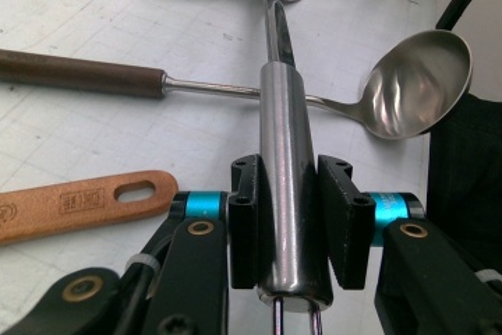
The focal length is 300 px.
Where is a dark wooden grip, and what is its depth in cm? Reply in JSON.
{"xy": [16, 66], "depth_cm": 17.7}
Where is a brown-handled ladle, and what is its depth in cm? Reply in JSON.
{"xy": [419, 83], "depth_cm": 18.3}
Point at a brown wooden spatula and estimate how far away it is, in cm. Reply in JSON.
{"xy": [11, 217], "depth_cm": 13.8}
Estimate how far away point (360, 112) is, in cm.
20.7
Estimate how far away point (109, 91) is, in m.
0.188
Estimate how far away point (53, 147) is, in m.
0.169
